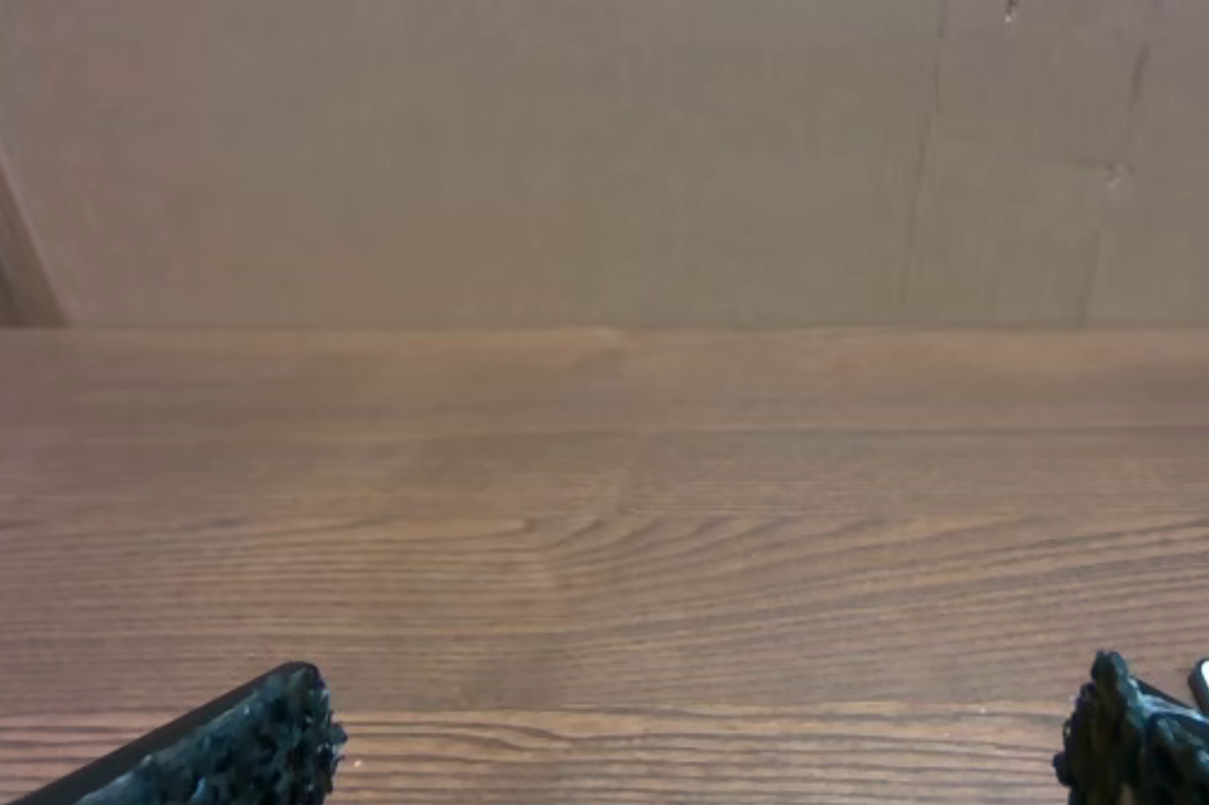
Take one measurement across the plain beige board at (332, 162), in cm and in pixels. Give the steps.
Actual size ≈ 66.6 cm
Edges: (3, 162), (918, 162)
Apparent size = 918 − 3 = 915 px
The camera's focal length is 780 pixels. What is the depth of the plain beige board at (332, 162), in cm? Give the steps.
Distance = focal length × actual size / apparent size = 780 × 66.6 / 915 = 56.8 cm
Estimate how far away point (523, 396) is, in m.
0.52
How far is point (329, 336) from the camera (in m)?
0.60
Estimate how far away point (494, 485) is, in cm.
43.0
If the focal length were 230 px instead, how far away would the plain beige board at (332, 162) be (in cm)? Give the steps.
Distance = focal length × actual size / apparent size = 230 × 66.6 / 915 = 16.7 cm
